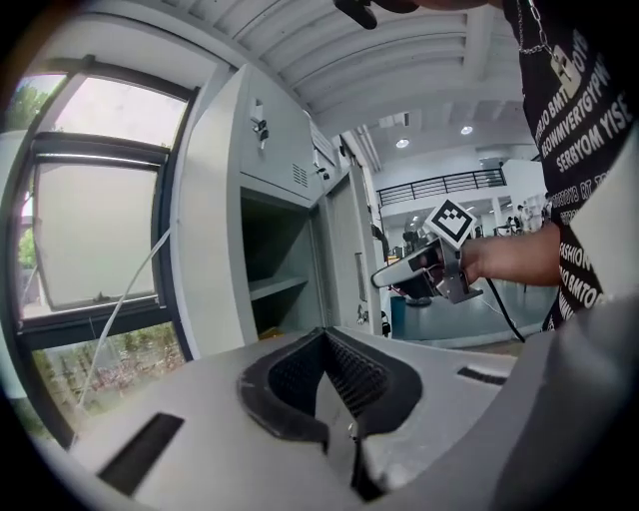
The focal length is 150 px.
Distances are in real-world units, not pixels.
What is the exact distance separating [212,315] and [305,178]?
18.48 inches

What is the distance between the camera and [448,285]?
20.1cm

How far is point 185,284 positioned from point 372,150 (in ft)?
23.038

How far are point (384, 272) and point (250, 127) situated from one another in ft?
1.424

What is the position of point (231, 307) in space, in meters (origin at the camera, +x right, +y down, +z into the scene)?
(-0.156, 0.093, 0.231)

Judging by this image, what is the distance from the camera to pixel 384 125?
14.051ft

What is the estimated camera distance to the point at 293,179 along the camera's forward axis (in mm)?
403

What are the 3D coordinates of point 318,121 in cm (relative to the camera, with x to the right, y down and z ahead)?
(-3.6, -162.4, 148.0)

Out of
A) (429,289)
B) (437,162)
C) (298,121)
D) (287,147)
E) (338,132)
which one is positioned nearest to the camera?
(429,289)

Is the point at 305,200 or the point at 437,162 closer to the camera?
the point at 305,200

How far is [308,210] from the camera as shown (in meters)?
0.466

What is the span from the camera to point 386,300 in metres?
1.218

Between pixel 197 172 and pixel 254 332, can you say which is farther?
pixel 197 172

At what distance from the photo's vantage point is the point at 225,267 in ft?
0.762

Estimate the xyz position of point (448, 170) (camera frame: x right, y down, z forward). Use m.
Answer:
(5.342, -3.540, 4.688)

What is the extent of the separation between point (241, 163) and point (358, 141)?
6087 millimetres

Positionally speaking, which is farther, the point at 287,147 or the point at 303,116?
the point at 303,116

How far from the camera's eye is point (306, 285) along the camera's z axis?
0.510 meters

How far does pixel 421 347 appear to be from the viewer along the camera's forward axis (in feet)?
0.196

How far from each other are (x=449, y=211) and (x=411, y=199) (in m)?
7.153

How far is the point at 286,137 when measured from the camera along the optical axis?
391mm

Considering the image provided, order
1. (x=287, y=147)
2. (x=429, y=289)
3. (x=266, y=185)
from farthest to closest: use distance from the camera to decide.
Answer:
(x=287, y=147)
(x=266, y=185)
(x=429, y=289)

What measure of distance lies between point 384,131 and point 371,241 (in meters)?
6.767
